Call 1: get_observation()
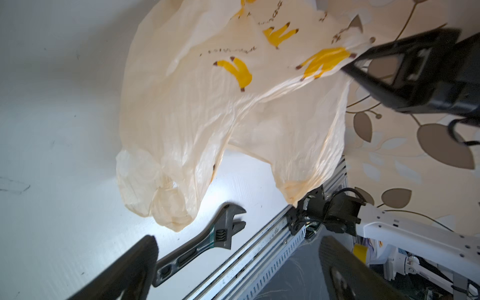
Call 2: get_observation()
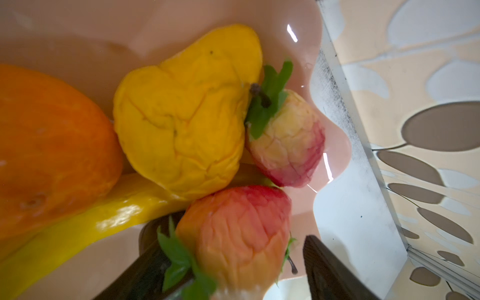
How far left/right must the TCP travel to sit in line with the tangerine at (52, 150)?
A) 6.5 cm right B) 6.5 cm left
B)
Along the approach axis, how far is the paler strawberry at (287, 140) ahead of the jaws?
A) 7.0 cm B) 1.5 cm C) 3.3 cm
B)
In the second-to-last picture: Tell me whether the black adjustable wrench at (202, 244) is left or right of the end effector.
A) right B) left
B)
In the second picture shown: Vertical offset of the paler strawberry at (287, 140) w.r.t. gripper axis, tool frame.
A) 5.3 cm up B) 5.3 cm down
A)
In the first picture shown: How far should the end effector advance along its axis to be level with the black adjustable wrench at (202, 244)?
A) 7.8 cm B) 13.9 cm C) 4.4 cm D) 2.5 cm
B)
